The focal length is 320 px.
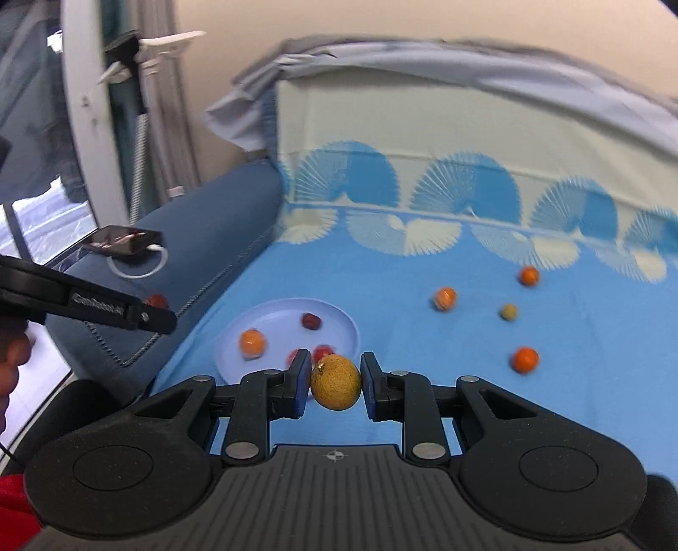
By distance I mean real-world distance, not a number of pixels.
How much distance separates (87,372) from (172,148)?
0.888 meters

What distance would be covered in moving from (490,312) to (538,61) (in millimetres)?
647

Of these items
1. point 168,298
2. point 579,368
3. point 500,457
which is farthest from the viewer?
point 168,298

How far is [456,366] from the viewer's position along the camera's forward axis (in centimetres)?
39.5

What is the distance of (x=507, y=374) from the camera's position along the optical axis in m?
0.366

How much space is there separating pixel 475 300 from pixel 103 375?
0.579m

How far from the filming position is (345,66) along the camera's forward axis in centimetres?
65.1

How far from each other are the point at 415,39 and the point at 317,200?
0.516m

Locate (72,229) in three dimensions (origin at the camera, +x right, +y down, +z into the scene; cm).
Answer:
(-225.9, -47.2, 197.7)

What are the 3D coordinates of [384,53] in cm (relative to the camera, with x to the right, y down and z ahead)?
(11.5, -55.3, 60.6)

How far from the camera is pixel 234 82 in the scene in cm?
71.7

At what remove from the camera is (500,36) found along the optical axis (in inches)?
22.75

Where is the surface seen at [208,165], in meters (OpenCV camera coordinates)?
(-0.507, -0.466, 1.114)

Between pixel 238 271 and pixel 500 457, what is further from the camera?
pixel 238 271

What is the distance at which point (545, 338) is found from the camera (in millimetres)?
404

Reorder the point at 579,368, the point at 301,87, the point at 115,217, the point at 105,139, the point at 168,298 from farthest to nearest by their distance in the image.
1. the point at 115,217
2. the point at 105,139
3. the point at 301,87
4. the point at 168,298
5. the point at 579,368

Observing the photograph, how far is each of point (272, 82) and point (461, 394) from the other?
88.5cm

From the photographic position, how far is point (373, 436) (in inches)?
12.66

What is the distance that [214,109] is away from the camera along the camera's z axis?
2.396 feet

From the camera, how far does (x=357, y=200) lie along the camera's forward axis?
0.768 meters

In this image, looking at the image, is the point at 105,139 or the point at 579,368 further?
the point at 105,139

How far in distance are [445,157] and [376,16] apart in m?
0.484

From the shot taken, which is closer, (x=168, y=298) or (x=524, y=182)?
(x=168, y=298)
